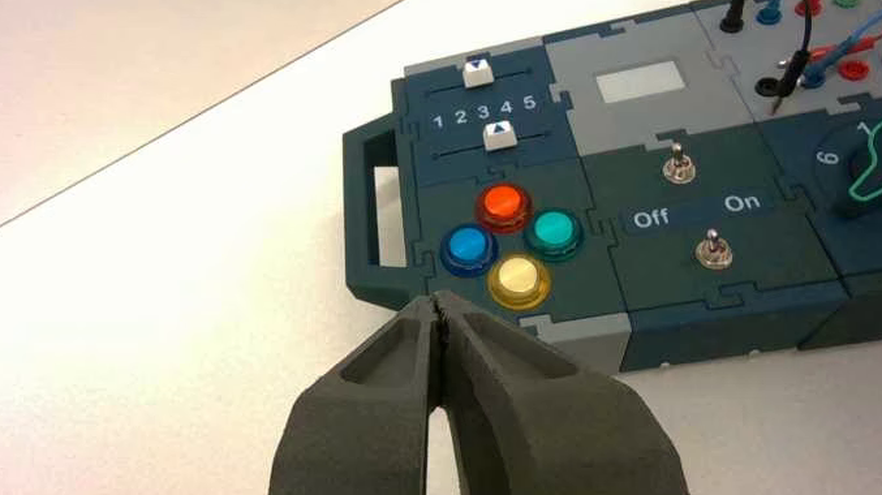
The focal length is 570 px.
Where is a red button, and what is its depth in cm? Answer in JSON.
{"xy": [503, 203], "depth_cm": 32.4}
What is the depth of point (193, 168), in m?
0.540
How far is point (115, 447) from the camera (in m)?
0.409
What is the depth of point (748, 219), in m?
0.294
